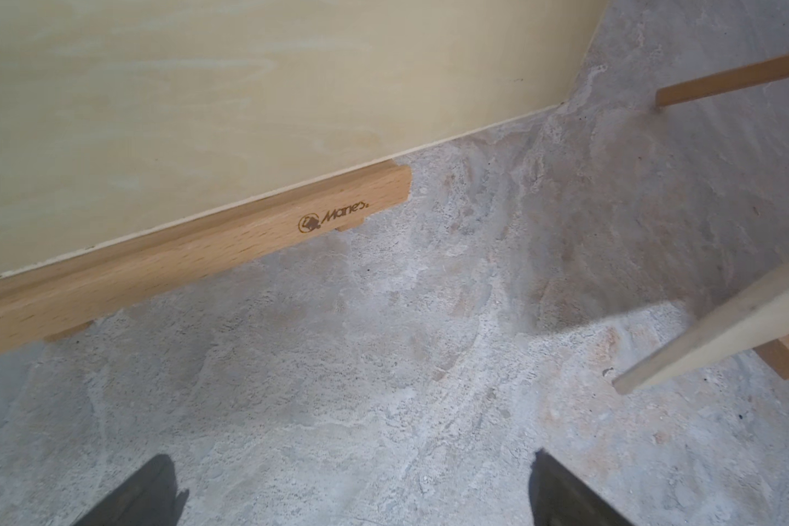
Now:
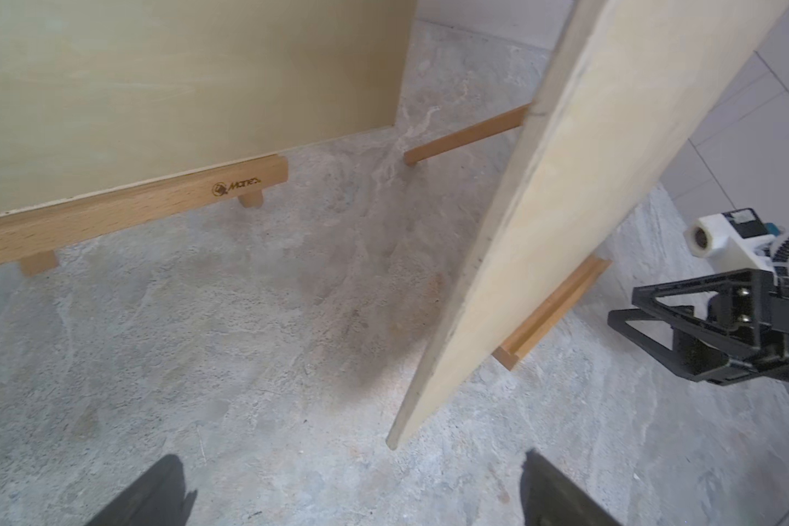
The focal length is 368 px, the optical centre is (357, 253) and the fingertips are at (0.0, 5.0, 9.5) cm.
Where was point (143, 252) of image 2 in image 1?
[202, 302]
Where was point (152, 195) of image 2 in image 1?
[209, 242]
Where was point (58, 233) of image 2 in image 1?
[70, 308]
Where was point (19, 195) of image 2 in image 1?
[14, 254]
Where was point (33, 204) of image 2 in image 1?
[36, 261]
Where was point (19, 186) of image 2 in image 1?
[12, 237]
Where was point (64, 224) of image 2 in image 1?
[78, 296]
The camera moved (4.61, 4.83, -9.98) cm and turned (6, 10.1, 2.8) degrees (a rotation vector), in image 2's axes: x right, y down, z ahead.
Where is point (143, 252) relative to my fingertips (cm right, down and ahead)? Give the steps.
Match in image 1: (202, 302)
Lens distortion: small
Without the rotation = (202, 302) rotated by (-6, -10.1, -2.8) degrees = (118, 359)
Disparity in y = 359 − 252 = 107 px
Pixels from centre = 359 − 253 = 106 px
Depth = (focal length × move down − pixels from centre × move ahead) ÷ disparity = (368 × 4.83 − 106 × (-9.98)) ÷ 107 = (1777.44 − (-1057.88)) ÷ 107 = 2835.32 ÷ 107 = 26.5 cm
Right of the camera = (x − centre x) × depth ÷ focal length = (143 − 357) × 26.5 ÷ 368 = -15.4 cm
Down from the camera = (y − centre y) × depth ÷ focal length = (252 − 253) × 26.5 ÷ 368 = -0.1 cm
Offset = (right, down, depth) − fingertips = (-15.4, -0.1, 26.5) − (0.0, 5.0, 9.5) = (-15.4, -5.1, 17.0) cm
Would the fingertips close on that exact spot? no
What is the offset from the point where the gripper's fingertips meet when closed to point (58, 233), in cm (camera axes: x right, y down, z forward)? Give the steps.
Match in image 1: (70, 308)
Lens distortion: small
Without the rotation = (70, 308) rotated by (-6, -10.1, -2.8) degrees = (-58, 381)
Disparity in y = 381 − 233 = 148 px
Pixels from centre = 381 − 253 = 128 px
Depth = (focal length × move down − pixels from centre × move ahead) ÷ disparity = (368 × 4.83 − 128 × (-9.98)) ÷ 148 = (1777.44 − (-1277.44)) ÷ 148 = 3054.88 ÷ 148 = 20.6 cm
Right of the camera = (x − centre x) × depth ÷ focal length = (58 − 357) × 20.6 ÷ 368 = -16.7 cm
Down from the camera = (y − centre y) × depth ÷ focal length = (233 − 253) × 20.6 ÷ 368 = -1.1 cm
Offset = (right, down, depth) − fingertips = (-16.7, -1.1, 20.6) − (0.0, 5.0, 9.5) = (-16.7, -6.1, 11.1) cm
Would the fingertips close on that exact spot? no
